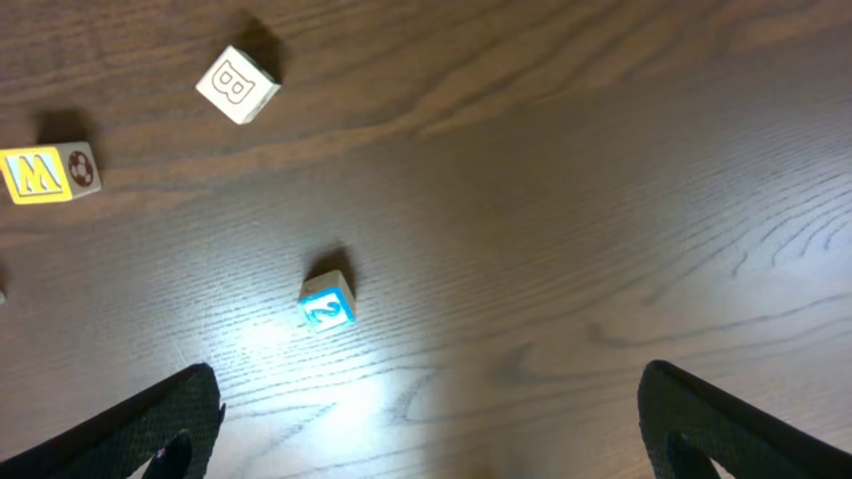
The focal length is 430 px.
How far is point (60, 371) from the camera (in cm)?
29.8
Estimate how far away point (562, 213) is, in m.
0.318
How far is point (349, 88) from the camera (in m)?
0.272
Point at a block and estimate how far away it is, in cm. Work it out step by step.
Location: (237, 87)
Edge pixels: (219, 107), (256, 64)
Span in the image = √((256 - 219)² + (107 - 64)²) = 57 px
Actual span ≈ 3.2 cm
Distance = focal length · actual span / span in the image = 430 · 3.2 / 57 = 24.1 cm
